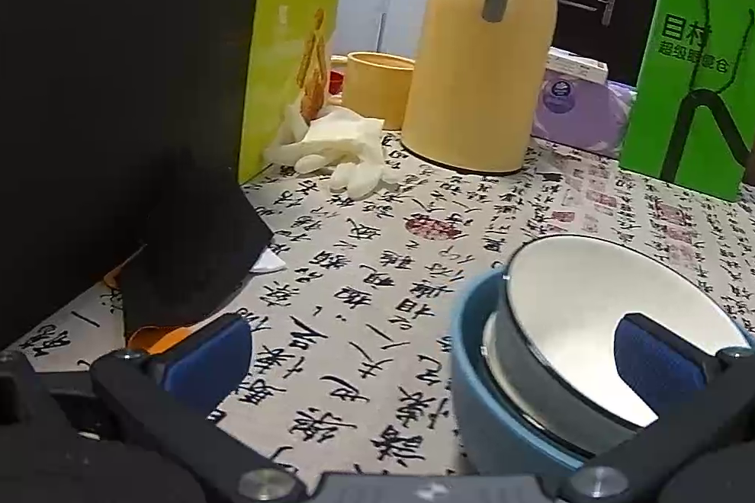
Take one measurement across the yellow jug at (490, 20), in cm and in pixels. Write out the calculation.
Actual span ≈ 13.3 cm
Opposite edges: (426, 7), (553, 33)
Apparent span = √((553 − 426)² + (33 − 7)²) = 130 px
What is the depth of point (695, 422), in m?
0.07
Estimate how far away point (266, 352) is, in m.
0.27
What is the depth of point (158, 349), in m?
0.25
